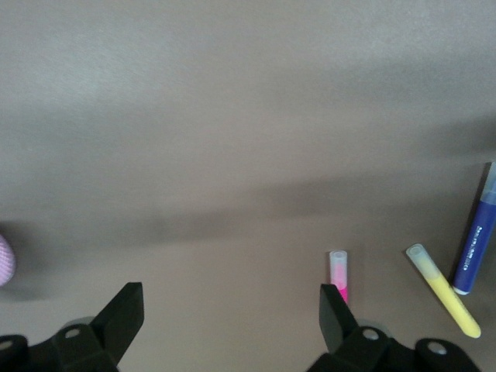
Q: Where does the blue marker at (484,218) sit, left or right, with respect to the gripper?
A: right
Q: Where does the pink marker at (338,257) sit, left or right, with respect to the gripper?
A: right
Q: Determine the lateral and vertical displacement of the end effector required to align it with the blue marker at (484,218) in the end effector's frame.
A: right: 21.6cm, then up: 2.8cm
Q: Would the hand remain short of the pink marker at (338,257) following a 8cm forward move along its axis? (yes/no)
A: yes
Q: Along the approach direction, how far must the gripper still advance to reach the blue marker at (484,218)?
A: approximately 10.0cm
